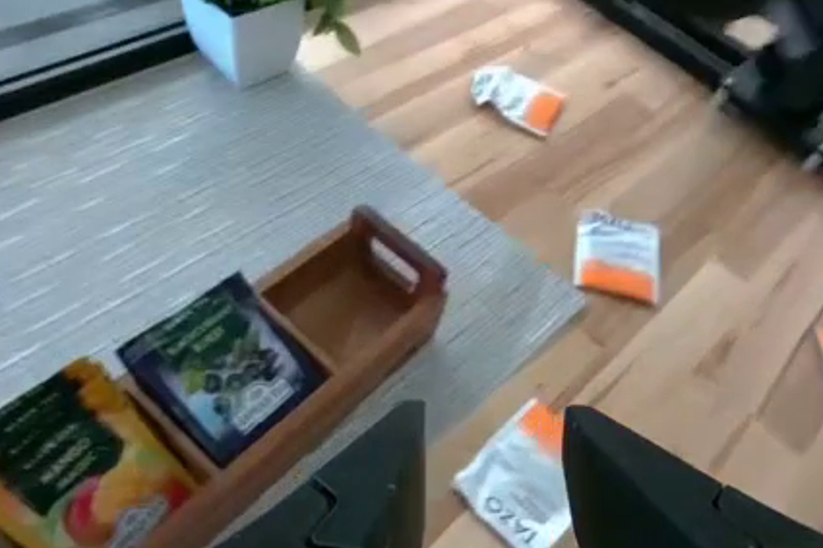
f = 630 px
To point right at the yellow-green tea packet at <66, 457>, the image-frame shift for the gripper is down.
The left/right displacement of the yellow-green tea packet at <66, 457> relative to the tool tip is 6.9 inches to the left.
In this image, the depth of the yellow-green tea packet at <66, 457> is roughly 10.5 inches.
